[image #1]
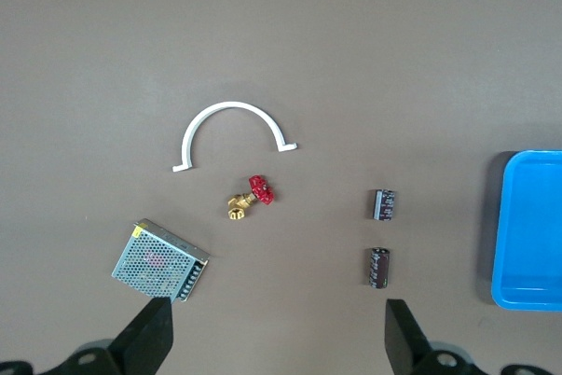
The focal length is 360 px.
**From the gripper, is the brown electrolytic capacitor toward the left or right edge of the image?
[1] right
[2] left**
1

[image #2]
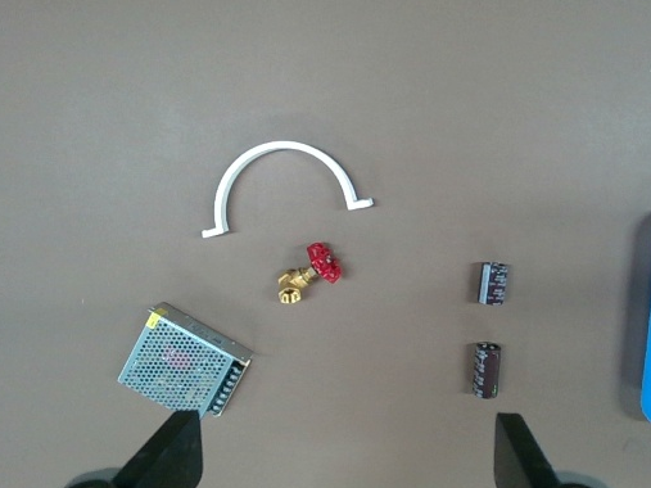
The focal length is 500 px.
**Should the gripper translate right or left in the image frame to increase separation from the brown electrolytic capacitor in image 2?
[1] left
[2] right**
1

